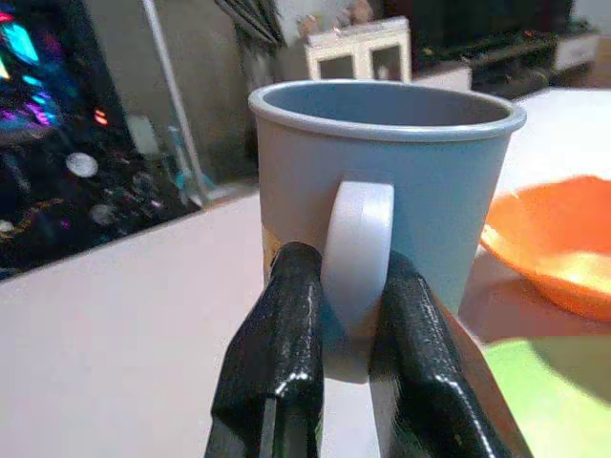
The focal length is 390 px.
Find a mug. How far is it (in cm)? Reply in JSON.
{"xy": [376, 167], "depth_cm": 9.0}
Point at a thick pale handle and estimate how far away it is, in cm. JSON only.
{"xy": [357, 248], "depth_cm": 7.4}
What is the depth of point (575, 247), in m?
0.336
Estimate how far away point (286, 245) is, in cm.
10.1
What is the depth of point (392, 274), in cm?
7.8
